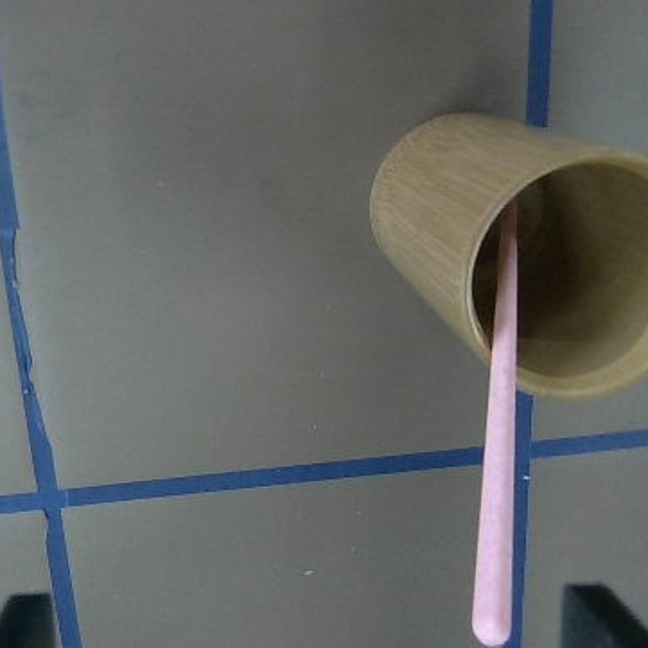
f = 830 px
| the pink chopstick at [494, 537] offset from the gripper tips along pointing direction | 55 mm. |
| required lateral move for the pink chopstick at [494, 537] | Right. |
